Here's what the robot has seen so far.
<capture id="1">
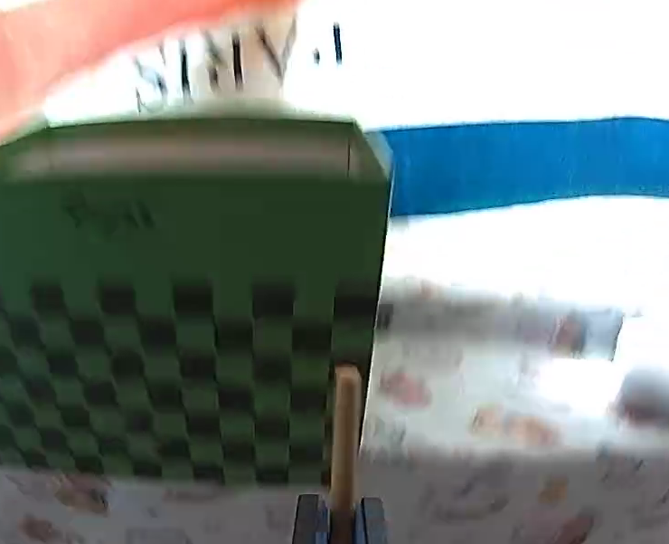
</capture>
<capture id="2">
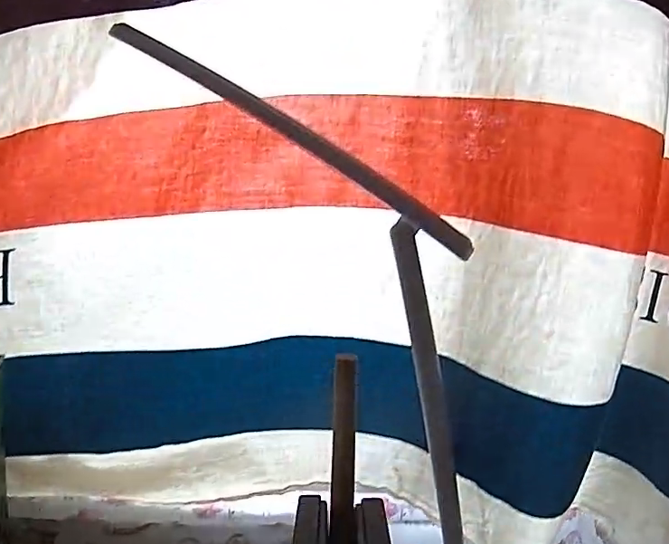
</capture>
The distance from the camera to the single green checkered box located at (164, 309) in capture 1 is 16.7 cm.
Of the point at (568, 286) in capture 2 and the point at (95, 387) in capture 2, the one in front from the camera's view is the point at (568, 286) in capture 2.
